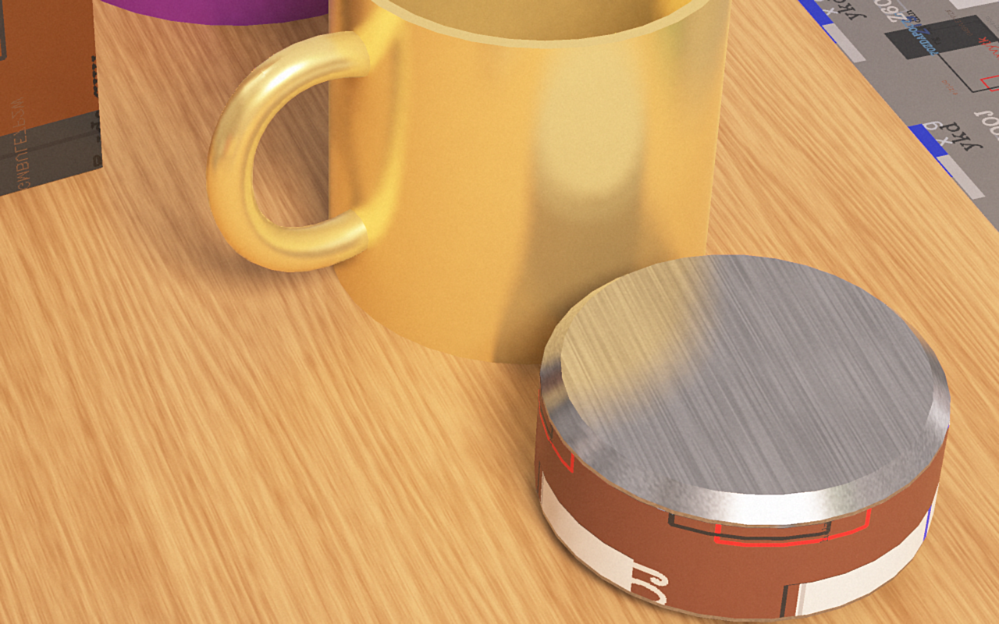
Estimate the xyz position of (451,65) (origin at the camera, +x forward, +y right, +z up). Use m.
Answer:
(0.597, -0.010, 0.051)

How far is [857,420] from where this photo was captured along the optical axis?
57.9 centimetres

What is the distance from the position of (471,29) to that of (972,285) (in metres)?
0.134

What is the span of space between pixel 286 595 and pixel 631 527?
0.238 feet

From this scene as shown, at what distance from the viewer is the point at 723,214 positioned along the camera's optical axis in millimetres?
690

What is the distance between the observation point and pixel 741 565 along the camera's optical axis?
1.861 feet

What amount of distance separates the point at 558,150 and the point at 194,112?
0.140 metres

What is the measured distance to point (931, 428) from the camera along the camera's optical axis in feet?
1.904

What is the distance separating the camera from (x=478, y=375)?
64.0 centimetres

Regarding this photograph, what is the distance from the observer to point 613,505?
57.1cm

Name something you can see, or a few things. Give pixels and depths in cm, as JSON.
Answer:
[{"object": "mug", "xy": [488, 157], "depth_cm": 60.9}]

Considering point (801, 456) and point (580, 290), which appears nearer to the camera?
point (801, 456)

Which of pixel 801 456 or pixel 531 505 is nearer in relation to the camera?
pixel 801 456

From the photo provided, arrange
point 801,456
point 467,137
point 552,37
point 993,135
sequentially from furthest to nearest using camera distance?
point 993,135
point 552,37
point 467,137
point 801,456

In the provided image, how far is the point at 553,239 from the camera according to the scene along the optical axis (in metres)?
0.622

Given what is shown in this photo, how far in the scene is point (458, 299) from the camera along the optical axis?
63.5cm

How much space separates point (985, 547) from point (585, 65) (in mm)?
132

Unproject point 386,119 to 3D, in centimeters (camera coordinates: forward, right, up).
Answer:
(61.6, -2.4, 4.1)
